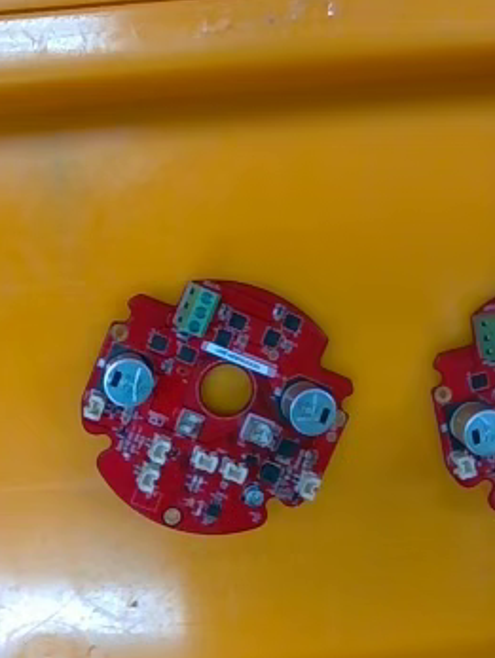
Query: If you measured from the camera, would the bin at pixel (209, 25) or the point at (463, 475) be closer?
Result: The bin at pixel (209, 25)
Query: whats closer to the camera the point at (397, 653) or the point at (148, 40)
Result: The point at (148, 40)
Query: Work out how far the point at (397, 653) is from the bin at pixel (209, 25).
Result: 25.6 cm
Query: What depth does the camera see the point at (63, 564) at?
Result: 28.4 cm
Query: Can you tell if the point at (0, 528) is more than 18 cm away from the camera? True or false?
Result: True
